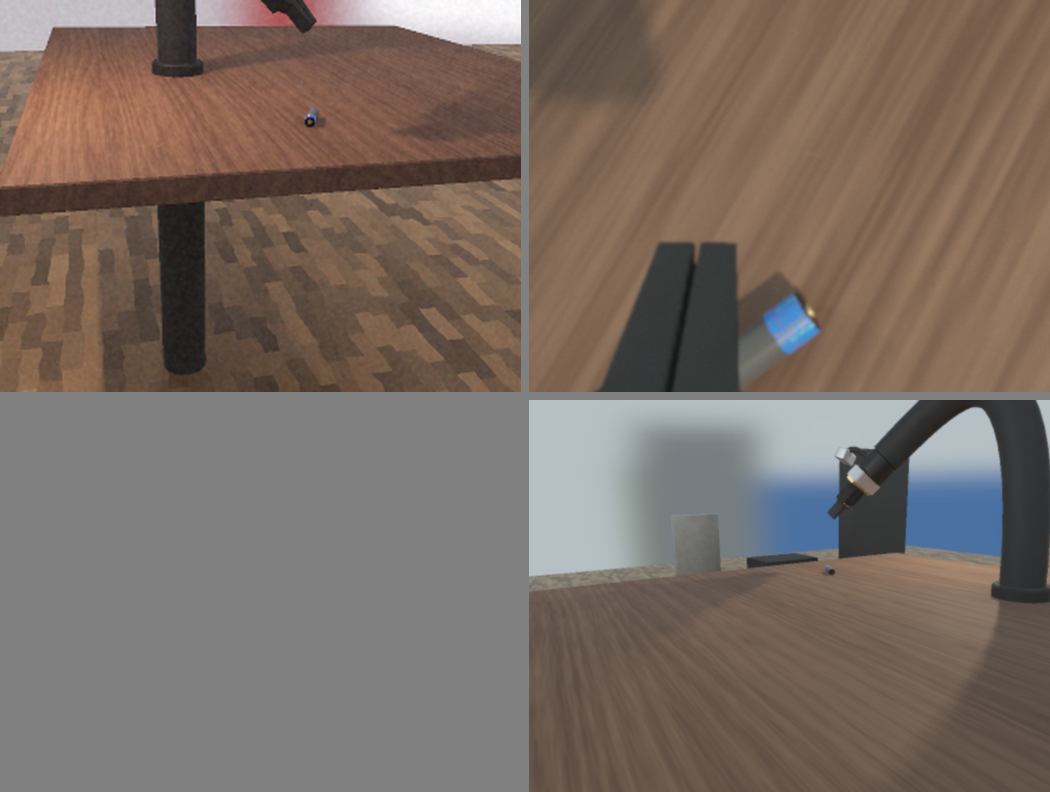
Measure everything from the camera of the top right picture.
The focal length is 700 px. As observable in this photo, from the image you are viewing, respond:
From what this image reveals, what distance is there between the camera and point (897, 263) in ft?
0.772

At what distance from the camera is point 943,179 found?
0.779 feet

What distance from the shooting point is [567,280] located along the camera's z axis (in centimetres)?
26.0

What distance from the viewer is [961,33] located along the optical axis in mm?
247
